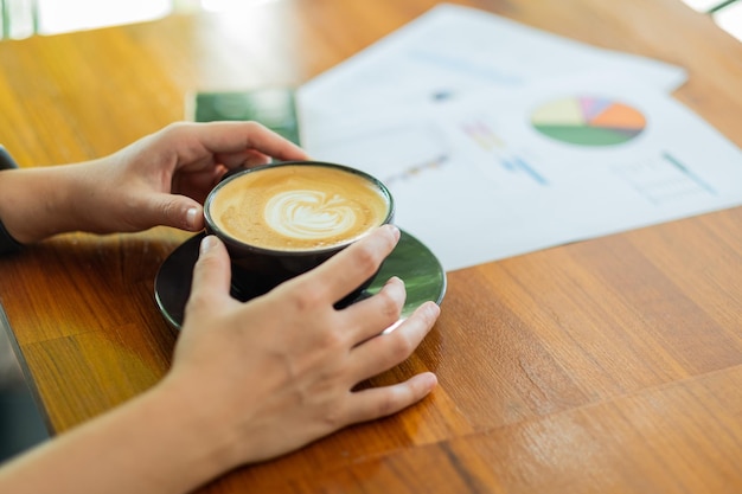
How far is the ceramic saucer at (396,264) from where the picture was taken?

approx. 73.1 cm

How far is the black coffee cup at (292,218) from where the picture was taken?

approx. 70.2 cm

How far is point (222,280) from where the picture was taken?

approx. 65.2 cm

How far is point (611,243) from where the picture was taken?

approx. 77.6 cm

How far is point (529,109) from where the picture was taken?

approx. 91.1 cm

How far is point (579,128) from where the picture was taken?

approx. 88.7 cm

